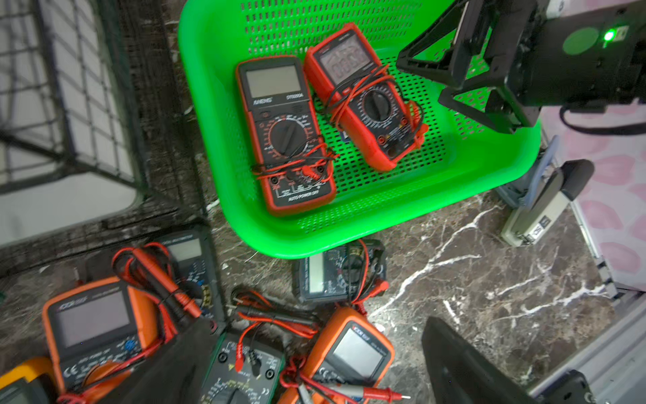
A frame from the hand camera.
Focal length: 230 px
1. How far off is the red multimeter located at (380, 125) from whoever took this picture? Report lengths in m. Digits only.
0.278
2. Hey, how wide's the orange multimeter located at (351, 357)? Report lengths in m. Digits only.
0.086
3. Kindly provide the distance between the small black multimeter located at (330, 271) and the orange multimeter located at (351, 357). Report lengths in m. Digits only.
0.092
